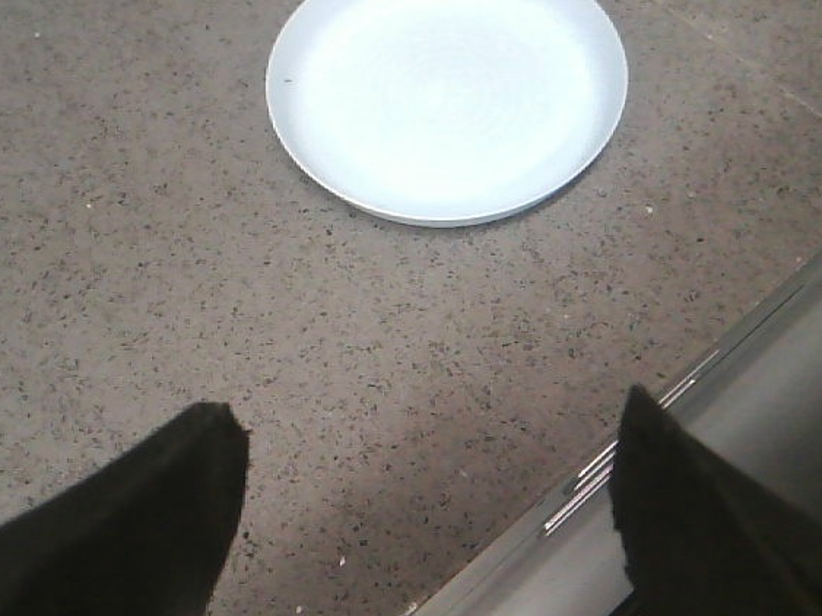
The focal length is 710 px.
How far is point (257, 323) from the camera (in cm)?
32.7
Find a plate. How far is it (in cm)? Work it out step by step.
Position in the image: (443, 99)
Edges: (267, 100), (624, 100)
Apparent size = 624 - 267 = 357 px
Physical size ~ 17.8 cm
Depth = focal length * physical size / apparent size = 710 * 17.8 / 357 = 35.4 cm
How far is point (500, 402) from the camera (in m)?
0.307
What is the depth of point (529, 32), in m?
0.398
